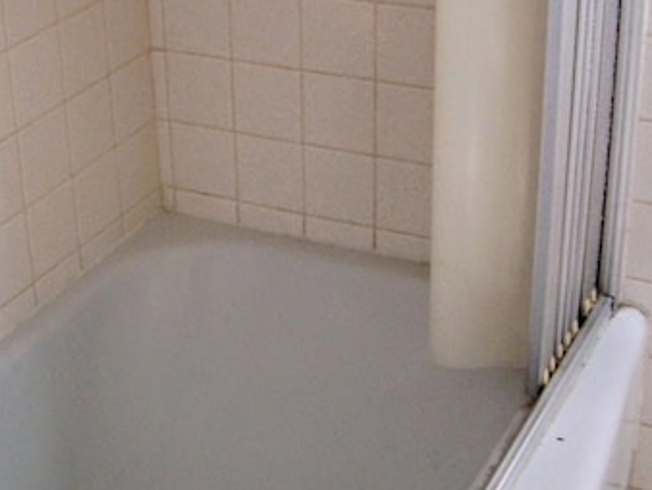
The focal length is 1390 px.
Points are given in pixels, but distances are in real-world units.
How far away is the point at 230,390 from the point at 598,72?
2.38ft

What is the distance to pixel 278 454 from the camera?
6.57ft

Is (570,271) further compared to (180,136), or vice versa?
(180,136)

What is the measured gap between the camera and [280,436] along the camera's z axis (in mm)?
2004

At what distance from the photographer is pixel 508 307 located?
63.8 inches

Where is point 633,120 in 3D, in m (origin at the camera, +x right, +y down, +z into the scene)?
(0.37, -0.15, 1.72)

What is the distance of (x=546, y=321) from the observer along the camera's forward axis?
1.60 meters

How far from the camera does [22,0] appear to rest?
173 cm

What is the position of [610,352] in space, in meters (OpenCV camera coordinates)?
(0.35, 0.13, 1.73)

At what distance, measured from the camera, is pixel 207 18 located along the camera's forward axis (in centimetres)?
197

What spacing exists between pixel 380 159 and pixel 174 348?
41cm

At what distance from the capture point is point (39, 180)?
1.83 meters

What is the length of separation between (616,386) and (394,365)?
1.22 feet

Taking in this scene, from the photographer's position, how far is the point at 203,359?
6.63ft

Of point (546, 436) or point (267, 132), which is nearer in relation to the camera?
point (546, 436)

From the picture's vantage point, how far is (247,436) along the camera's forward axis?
2.02 meters

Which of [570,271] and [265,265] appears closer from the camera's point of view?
[570,271]

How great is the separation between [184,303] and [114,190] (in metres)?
0.20

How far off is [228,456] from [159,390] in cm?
14

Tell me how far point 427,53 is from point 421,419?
19.5 inches

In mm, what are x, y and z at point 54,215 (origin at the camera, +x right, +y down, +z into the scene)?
(-371, -41, 1881)
